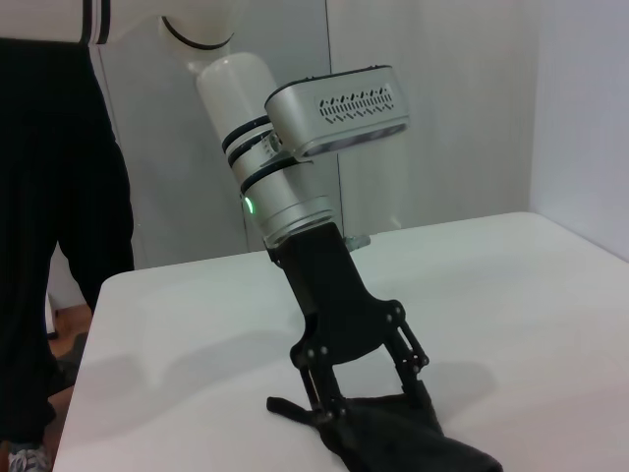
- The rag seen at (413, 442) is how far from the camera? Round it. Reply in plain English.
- The camera sees the rag seen at (413, 442) at a depth of 39 cm.
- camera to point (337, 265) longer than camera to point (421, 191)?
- Nope
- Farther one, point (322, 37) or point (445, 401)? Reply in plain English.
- Of point (322, 37) and point (445, 401), the one farther from the camera is point (322, 37).
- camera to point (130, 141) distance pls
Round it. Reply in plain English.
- Along the camera's viewing axis, point (130, 141) is 179 cm out.
